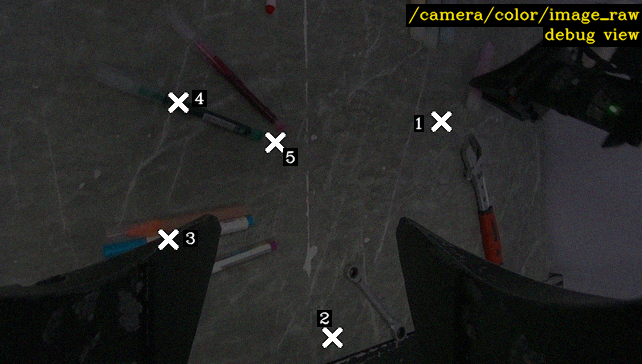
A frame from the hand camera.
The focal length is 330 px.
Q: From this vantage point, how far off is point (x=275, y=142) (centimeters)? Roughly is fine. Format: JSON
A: {"answer_cm": 34}
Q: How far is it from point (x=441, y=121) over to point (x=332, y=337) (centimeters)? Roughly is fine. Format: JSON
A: {"answer_cm": 34}
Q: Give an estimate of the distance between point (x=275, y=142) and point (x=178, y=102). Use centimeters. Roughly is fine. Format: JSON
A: {"answer_cm": 10}
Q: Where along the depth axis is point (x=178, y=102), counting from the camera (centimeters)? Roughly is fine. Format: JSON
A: {"answer_cm": 28}
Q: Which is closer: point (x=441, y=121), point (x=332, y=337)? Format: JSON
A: {"answer": "point (x=332, y=337)"}
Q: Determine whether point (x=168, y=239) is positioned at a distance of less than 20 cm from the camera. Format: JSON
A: {"answer": true}
